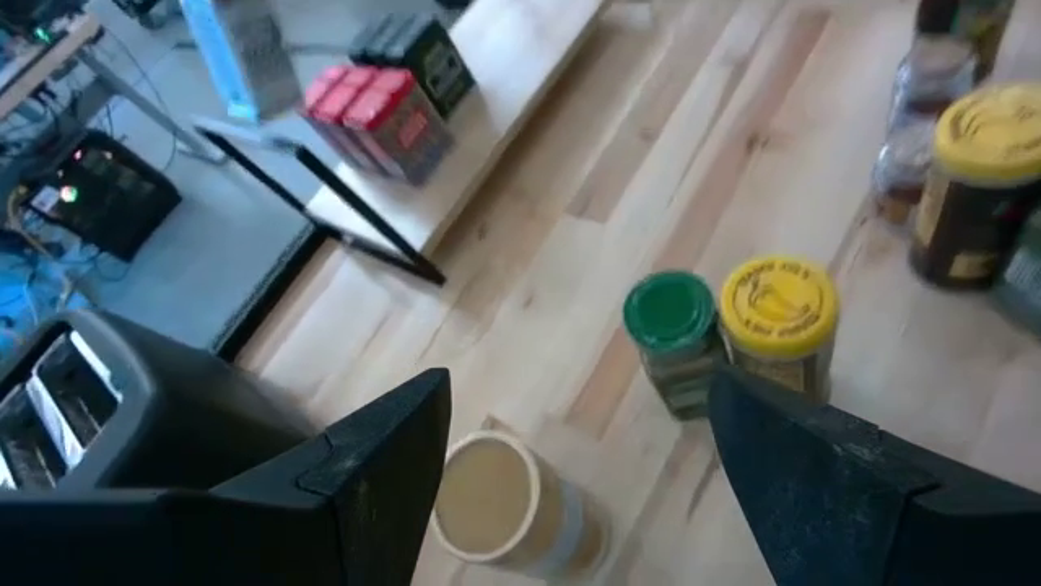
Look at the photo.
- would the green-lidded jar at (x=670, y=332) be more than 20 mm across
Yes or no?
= yes
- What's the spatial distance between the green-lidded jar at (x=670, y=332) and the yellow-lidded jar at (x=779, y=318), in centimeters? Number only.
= 4.8
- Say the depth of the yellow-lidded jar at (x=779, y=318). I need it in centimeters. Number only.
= 22.9
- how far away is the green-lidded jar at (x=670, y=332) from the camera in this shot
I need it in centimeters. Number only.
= 24.9
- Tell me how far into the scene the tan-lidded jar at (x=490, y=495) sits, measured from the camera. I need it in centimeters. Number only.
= 24.8
